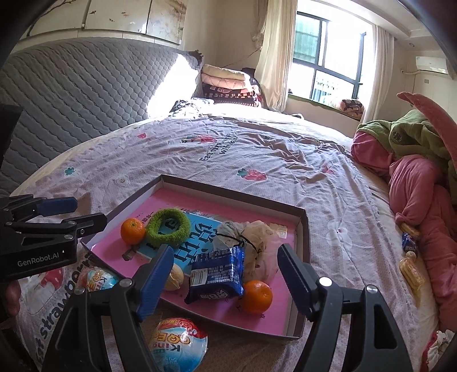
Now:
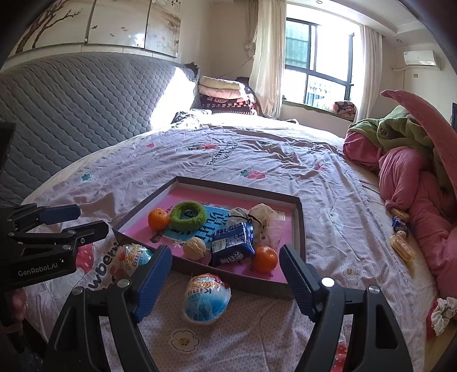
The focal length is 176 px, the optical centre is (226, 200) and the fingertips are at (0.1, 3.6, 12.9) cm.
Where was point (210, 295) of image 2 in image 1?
[178, 353]
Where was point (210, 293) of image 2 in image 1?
[178, 350]
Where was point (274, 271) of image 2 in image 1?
[267, 312]
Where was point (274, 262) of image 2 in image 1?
[267, 303]
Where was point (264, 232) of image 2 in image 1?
[259, 258]
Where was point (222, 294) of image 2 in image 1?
[194, 350]
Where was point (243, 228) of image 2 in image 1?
[231, 257]
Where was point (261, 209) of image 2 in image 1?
[258, 228]
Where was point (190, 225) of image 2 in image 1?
[168, 242]
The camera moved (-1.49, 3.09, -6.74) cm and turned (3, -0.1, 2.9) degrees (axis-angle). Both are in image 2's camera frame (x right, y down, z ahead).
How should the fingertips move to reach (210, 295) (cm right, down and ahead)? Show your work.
Same point in image 1: (178, 353)
Lens distortion: too large to triangulate
Depth by eye ~ 15.4 cm
Right of the camera ~ -1.6 cm
Down from the camera ~ 9.3 cm
From the fingertips = (right, down, depth) - fingertips = (-1.6, 9.3, 15.4) - (0.1, 3.6, 12.9) = (-1.7, 5.7, 2.5) cm
Between the fingers? no
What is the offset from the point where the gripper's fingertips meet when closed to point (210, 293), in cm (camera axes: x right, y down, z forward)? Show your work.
Same point in image 1: (178, 350)
Lens distortion: too large to triangulate
Depth by eye ~ 15.6 cm
Right of the camera ~ -1.7 cm
Down from the camera ~ 9.2 cm
From the fingertips = (right, down, depth) - fingertips = (-1.7, 9.2, 15.6) - (0.1, 3.6, 12.9) = (-1.8, 5.6, 2.7) cm
Between the fingers? no
